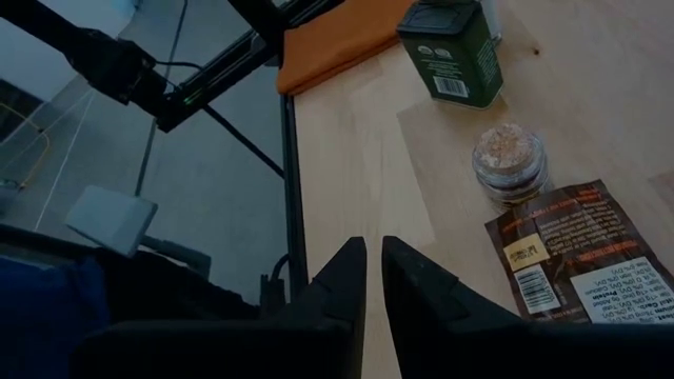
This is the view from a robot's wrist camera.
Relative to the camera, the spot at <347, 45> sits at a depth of 40 centimetres.
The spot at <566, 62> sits 26 centimetres from the camera.
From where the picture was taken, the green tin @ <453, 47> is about 23 centimetres away.
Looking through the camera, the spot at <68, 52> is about 47 centimetres away.
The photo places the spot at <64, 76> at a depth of 399 centimetres.
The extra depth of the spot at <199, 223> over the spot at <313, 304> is 170 centimetres.
